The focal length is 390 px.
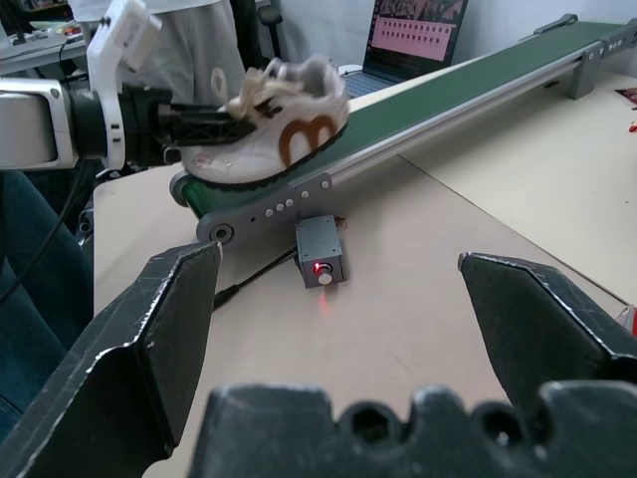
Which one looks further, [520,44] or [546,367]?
[520,44]

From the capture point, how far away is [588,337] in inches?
2.44

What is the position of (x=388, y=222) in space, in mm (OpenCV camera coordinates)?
(75, -17, 397)

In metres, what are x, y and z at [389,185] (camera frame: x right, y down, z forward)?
(0.086, -0.061, 0.448)

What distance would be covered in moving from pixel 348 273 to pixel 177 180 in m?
0.19

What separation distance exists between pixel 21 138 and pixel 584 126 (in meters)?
0.57

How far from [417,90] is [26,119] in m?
0.41

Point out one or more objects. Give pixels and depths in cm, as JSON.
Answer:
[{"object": "sneaker", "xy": [267, 133], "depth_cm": 32.9}]

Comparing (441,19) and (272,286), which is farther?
(441,19)

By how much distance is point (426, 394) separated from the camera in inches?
1.93

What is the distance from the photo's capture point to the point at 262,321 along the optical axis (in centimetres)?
32.4

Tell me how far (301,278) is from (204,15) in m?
0.92

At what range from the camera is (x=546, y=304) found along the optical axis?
0.07 m

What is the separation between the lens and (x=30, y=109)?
9.88 inches

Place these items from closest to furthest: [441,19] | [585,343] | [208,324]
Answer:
[585,343]
[208,324]
[441,19]

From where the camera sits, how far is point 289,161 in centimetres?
34.7

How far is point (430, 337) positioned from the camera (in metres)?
0.29

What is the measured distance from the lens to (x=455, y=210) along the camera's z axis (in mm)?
396
